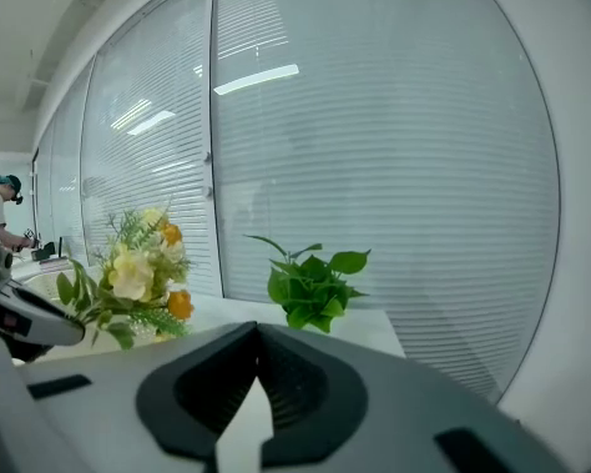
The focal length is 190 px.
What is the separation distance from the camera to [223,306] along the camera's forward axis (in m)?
0.480

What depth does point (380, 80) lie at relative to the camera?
37.9cm

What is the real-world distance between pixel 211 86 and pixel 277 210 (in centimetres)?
45.9

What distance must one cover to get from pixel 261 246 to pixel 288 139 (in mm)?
295

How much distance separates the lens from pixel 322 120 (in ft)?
1.402

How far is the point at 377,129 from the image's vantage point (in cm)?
40.6

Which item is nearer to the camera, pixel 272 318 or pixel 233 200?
pixel 272 318

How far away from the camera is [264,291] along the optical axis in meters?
0.524

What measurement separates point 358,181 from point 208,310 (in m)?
0.504

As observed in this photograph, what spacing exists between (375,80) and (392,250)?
42.3cm

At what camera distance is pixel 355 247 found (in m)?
0.457

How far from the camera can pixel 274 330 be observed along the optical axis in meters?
0.097

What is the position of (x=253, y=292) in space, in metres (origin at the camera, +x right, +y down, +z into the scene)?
(-0.120, 0.166, 0.532)

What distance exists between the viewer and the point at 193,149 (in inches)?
19.72

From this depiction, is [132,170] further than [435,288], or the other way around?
[132,170]

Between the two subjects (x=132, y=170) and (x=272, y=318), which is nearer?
(x=272, y=318)

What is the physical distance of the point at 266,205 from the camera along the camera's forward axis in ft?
1.608

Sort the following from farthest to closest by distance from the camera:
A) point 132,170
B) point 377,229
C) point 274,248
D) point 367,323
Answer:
point 132,170 → point 274,248 → point 377,229 → point 367,323

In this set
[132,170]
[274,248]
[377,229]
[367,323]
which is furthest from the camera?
[132,170]

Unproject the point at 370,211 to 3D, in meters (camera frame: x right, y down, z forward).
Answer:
(0.180, -0.058, 0.439)

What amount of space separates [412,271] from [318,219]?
26.6cm

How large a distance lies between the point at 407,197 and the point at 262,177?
0.362 metres

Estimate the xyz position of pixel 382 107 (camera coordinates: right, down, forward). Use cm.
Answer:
(21.9, -30.6, 39.3)
